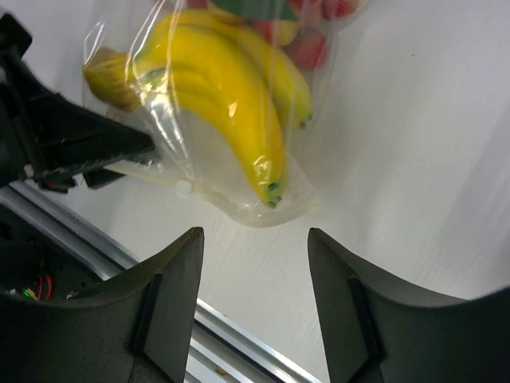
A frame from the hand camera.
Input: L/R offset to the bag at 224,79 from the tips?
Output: Left by 0.021 m
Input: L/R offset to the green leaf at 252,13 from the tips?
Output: Left by 0.002 m
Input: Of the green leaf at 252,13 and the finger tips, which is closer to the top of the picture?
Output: The green leaf at 252,13
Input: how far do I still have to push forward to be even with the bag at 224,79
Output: 0.121 m
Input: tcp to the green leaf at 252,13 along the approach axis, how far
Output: 0.162 m
